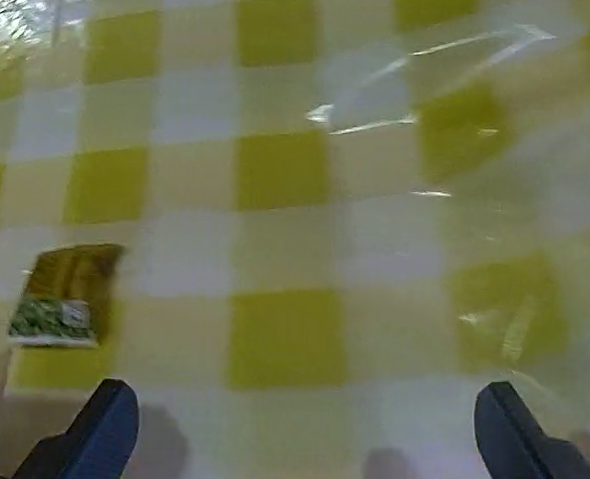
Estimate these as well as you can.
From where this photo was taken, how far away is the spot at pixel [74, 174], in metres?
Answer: approx. 0.337 metres
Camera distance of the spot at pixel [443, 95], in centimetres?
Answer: approx. 30.6 centimetres
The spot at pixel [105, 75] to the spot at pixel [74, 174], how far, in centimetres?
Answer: approx. 8.0 centimetres
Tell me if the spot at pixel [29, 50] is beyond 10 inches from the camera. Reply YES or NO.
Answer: YES
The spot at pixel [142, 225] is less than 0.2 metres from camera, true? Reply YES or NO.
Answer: NO
